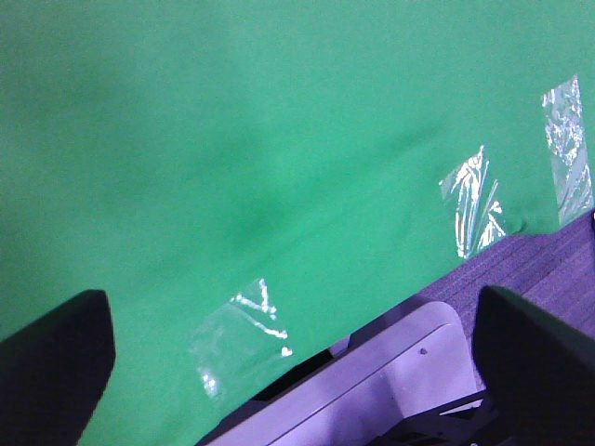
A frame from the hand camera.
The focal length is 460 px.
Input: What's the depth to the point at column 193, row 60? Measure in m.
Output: 0.215 meters
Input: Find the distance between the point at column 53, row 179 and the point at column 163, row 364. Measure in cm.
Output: 9.9 centimeters
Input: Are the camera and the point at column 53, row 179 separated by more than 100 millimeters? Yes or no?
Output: yes
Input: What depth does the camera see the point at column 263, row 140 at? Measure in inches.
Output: 9.3 inches
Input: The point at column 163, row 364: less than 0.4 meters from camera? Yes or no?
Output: yes
